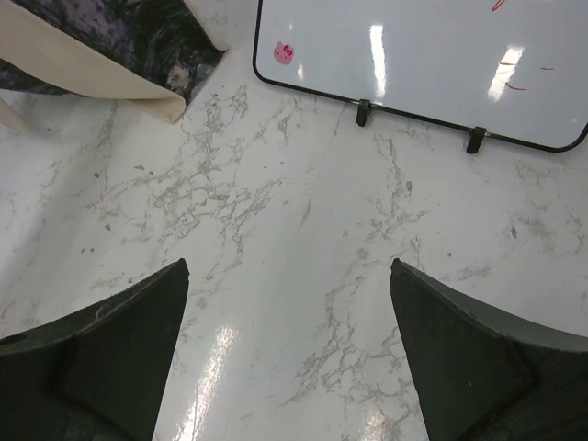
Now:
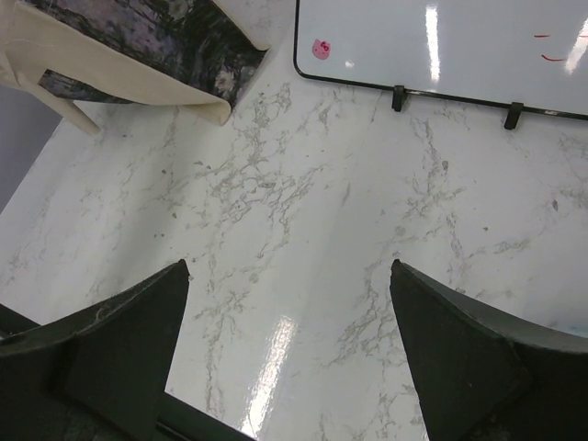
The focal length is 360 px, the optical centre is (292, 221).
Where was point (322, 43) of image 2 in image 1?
[285, 47]
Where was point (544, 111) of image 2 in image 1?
[503, 138]
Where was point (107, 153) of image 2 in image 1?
[26, 149]
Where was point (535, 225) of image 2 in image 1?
[496, 252]
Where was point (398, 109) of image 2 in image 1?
[362, 124]
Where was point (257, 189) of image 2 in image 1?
[208, 201]
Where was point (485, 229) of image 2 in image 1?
[449, 254]
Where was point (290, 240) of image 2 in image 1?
[244, 260]
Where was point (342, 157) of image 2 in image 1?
[302, 171]
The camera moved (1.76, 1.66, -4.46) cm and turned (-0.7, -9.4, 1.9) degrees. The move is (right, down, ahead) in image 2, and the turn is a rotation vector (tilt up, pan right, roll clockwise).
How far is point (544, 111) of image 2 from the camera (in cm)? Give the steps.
Same point in image 1: (503, 138)
Lens distortion: small
With the camera's turn undone = (503, 138) rotated by (0.7, 9.4, -1.9) degrees = (589, 114)
Disparity in x = 589 - 544 = 45 px
Pixels from centre = 589 - 292 = 297 px
Depth = (focal length · move right - pixels from centre · move ahead) / disparity = (360 · 1.76 - 297 · (-4.46)) / 45 = (633.6 - (-1324.62)) / 45 = 1958.22 / 45 = 43.5 cm
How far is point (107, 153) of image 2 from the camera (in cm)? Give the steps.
Same point in image 1: (26, 149)
Lens distortion: small
With the camera's turn undone = (26, 149) rotated by (0.7, 9.4, -1.9) degrees = (106, 159)
Disparity in y = 159 - 153 = 6 px, too small to triangulate
Estimated depth ≈ 62.4 cm
